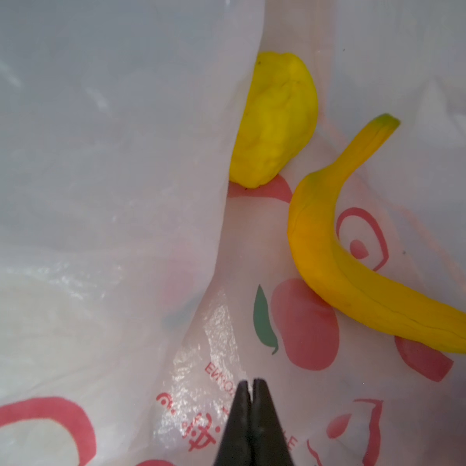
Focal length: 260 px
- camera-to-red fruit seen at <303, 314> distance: 188 mm
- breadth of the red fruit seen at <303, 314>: 44 mm
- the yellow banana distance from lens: 174 mm
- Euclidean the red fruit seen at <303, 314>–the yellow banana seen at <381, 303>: 52 mm
